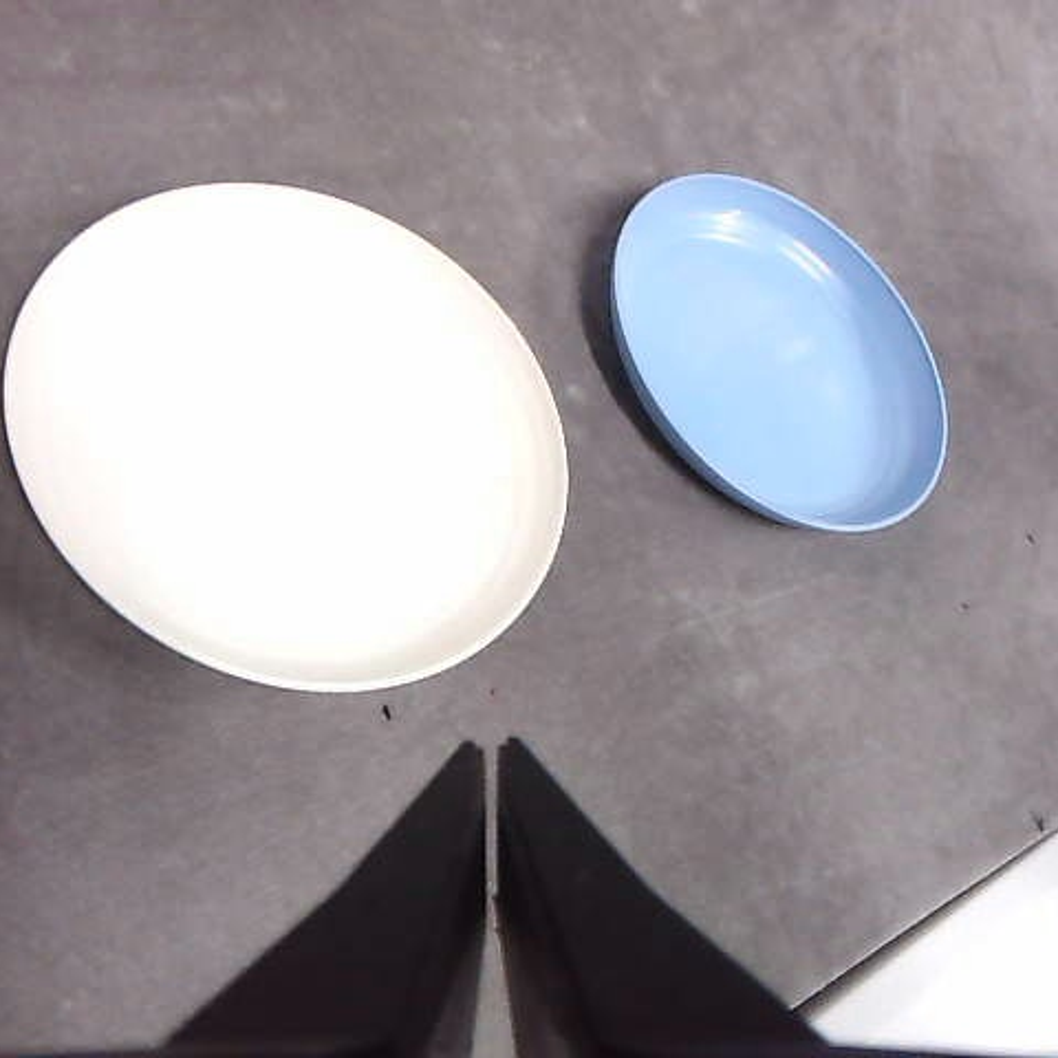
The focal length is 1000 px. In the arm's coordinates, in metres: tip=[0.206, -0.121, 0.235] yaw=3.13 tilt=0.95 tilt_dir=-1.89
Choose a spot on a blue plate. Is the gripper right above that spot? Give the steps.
Blue plate: at (779, 351)
Spot straight below the gripper: (213, 976)
Gap right in the picture ≈ 0.242 m
Gap up in the picture ≈ 0.305 m
Picture right, in the arm's axes = (cos(yaw), sin(yaw)) = (cos(3.13), sin(3.13)) = (-1.000, 0.012)
Picture up, in the arm's axes = (-sin(yaw), cos(yaw)) = (-0.012, -1.000)
Move = gap right × picture right + gap up × picture up = 0.242 × (-1.000, 0.012) + 0.305 × (-0.012, -1.000) = (-0.246, -0.302) m
New position = tip + move = (0.206, -0.121) + (-0.246, -0.302) = (-0.040, -0.423) m
Length of the move = √((-0.246)² + (-0.302)²) = 0.390 m
Lined up (within 0.02 m)? 0.390 ≥ 0.02, so no
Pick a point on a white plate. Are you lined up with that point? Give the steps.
White plate: at (283, 433)
Spot straight below the gripper: (213, 976)
Gap right in the picture ≈ -0.003 m
Gap up in the picture ≈ 0.183 m
Picture right, in the arm's axes = (cos(yaw), sin(yaw)) = (cos(3.13), sin(3.13)) = (-1.000, 0.012)
Picture up, in the arm's axes = (-sin(yaw), cos(yaw)) = (-0.012, -1.000)
Move = gap right × picture right + gap up × picture up = -0.003 × (-1.000, 0.012) + 0.183 × (-0.012, -1.000) = (0.001, -0.183) m
New position = tip + move = (0.206, -0.121) + (0.001, -0.183) = (0.207, -0.304) m
Length of the move = √(0.001² + (-0.183)²) = 0.183 m
Lined up (within 0.02 m)? 0.183 ≥ 0.02, so no
